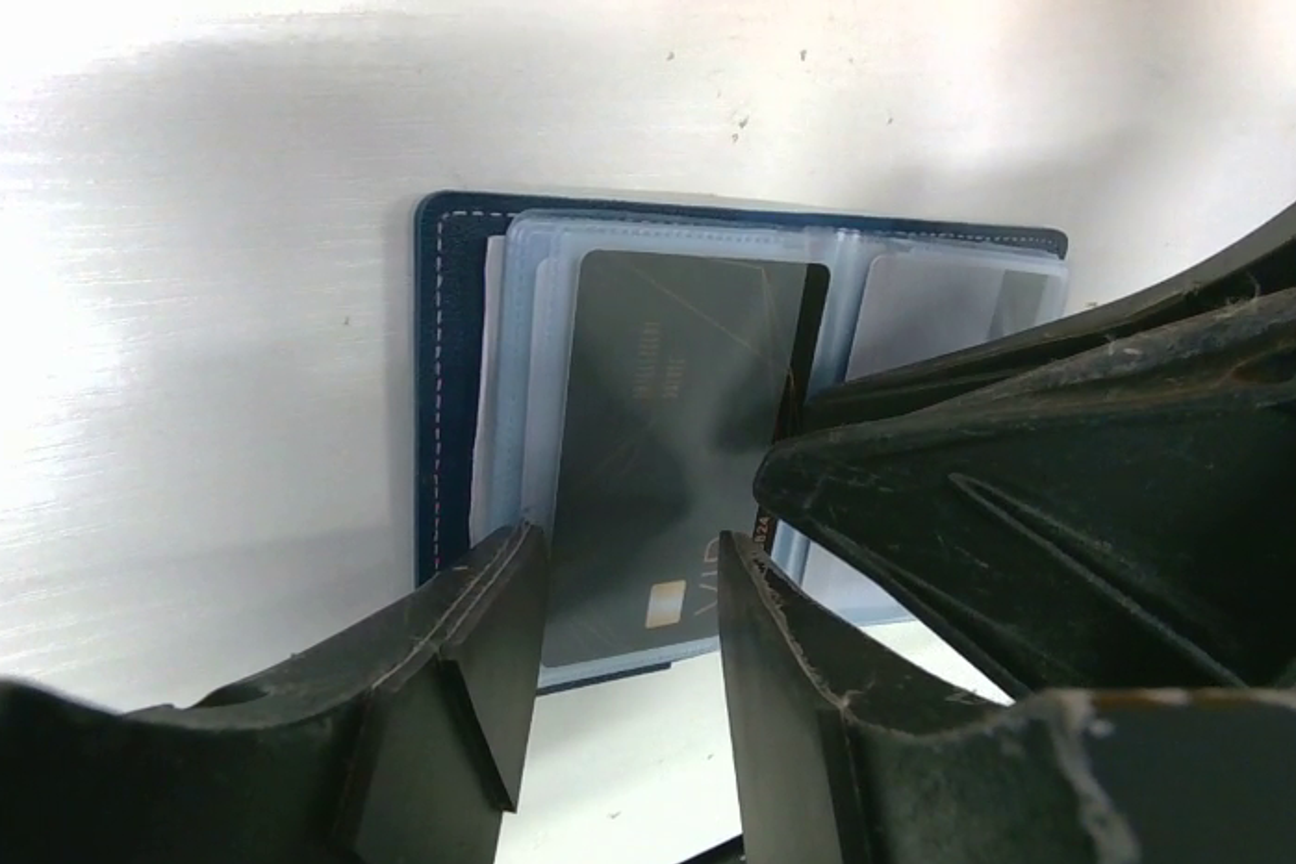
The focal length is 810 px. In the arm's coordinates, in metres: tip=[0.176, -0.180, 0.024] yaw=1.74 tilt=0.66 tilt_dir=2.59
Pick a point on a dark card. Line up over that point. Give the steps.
Dark card: at (692, 342)
Going straight down, the gripper lands at: (595, 510)
Offset right in the image ≈ 0.021 m
Offset up in the image ≈ 0.033 m
Image right, in the arm's axes = (cos(yaw), sin(yaw)) = (cos(1.74), sin(1.74)) = (-0.168, 0.986)
Image up, in the arm's axes = (-sin(yaw), cos(yaw)) = (-0.986, -0.168)
Move = offset right * image right + offset up * image up = 0.021 * (-0.168, 0.986) + 0.033 * (-0.986, -0.168) = (-0.036, 0.015) m
Target = tip + move = (0.176, -0.180) + (-0.036, 0.015) = (0.140, -0.165) m
Length of the move = sqrt((-0.036)^2 + 0.015^2) = 0.039 m
Lined up before the move (within 0.02 m)? 0.039 >= 0.02, so no
